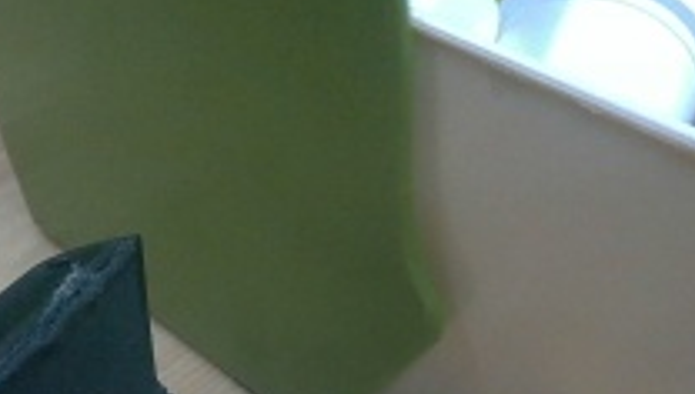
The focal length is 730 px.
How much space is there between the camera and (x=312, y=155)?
118mm

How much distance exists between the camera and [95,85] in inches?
6.17

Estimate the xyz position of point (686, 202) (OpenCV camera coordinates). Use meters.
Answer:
(0.036, 0.001, 0.074)

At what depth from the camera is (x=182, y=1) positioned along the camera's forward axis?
0.399 ft

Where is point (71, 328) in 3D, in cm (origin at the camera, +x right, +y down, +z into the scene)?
(-3.0, 1.4, 7.9)

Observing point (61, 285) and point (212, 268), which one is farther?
point (212, 268)

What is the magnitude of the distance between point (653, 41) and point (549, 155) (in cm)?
8.2

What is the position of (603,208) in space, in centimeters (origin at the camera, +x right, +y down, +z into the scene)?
(2.9, 0.1, 8.1)

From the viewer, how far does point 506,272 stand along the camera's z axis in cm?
9.7

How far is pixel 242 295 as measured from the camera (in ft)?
0.52

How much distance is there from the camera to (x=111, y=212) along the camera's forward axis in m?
0.18

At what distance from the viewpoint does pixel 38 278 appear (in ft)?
0.28

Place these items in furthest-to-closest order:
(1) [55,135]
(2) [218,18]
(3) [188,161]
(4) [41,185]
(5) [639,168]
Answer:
1. (4) [41,185]
2. (1) [55,135]
3. (3) [188,161]
4. (2) [218,18]
5. (5) [639,168]

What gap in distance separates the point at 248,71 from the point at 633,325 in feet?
0.23

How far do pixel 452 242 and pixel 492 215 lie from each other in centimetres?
1.7

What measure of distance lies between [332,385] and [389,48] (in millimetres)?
83

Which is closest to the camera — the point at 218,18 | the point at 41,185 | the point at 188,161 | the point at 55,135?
the point at 218,18

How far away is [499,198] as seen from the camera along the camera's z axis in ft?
0.29

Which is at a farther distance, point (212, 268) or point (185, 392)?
point (185, 392)

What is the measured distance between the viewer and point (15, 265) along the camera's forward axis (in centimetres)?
22.2

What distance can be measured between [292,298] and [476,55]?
77 mm

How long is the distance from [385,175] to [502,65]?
3.1 cm

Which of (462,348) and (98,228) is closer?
(462,348)
